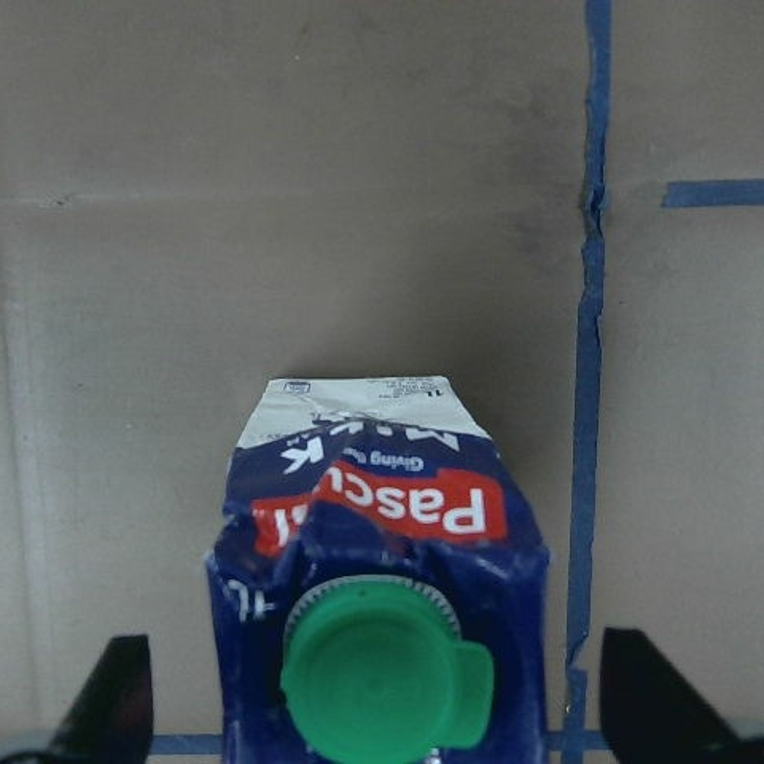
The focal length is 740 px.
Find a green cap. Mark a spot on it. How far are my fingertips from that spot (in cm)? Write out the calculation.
Where the fingertips would meet: at (371, 650), depth ≈ 16.0 cm
Green cap: at (382, 683), depth ≈ 12.3 cm
Ahead = object depth − fingertip depth = 12.3 − 16.0 = -3.7 cm
Right of the fingertips ≈ -0.1 cm
Down from the fingertips ≈ -0.8 cm
Distance = √(ahead² + right² + down²) = √((-3.7)² + (-0.1)² + (-0.8)²) = 3.8 cm
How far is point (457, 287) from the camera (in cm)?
29.9
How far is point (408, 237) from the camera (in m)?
0.296
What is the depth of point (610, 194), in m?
0.292
